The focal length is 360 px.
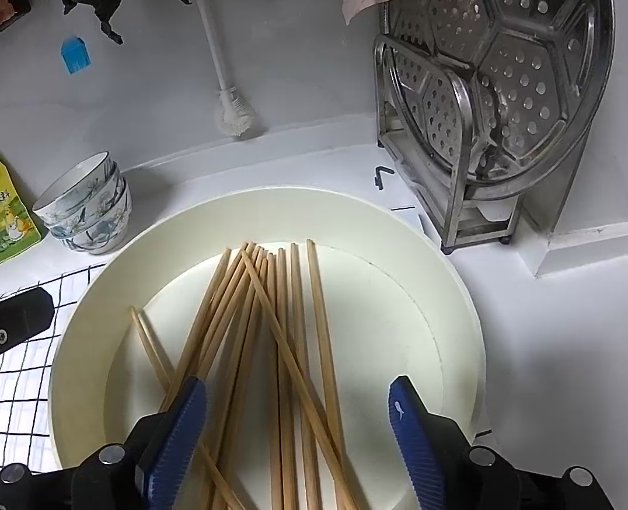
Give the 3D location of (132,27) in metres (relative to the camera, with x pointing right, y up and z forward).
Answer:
(-0.207, 0.281, 0.324)

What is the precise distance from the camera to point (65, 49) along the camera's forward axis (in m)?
0.269

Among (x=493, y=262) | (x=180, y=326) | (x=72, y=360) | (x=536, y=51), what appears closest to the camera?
(x=536, y=51)

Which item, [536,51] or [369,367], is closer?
[536,51]

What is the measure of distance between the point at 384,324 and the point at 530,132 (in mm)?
176

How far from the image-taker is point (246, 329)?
0.885 ft

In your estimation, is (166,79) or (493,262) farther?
(166,79)

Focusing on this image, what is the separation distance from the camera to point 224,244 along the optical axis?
0.329 metres

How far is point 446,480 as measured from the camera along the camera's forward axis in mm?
64

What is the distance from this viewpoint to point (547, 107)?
6.78 inches

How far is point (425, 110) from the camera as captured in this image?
0.330 m

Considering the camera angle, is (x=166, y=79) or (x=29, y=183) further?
(x=29, y=183)

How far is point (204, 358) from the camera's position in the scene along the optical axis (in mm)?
256

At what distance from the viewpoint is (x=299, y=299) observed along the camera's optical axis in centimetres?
28.4

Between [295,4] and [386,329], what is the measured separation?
369 mm

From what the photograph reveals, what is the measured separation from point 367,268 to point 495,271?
13.0 centimetres

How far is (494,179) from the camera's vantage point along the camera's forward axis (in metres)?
0.248

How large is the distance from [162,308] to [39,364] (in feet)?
0.591

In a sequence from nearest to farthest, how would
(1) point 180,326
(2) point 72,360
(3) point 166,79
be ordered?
(2) point 72,360 < (1) point 180,326 < (3) point 166,79

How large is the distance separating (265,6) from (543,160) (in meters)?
0.338

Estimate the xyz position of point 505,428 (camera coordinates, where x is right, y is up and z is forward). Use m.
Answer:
(0.143, -0.121, 0.213)

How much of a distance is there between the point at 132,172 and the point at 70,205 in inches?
5.68

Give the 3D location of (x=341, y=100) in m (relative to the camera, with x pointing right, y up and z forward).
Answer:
(0.037, 0.208, 0.450)
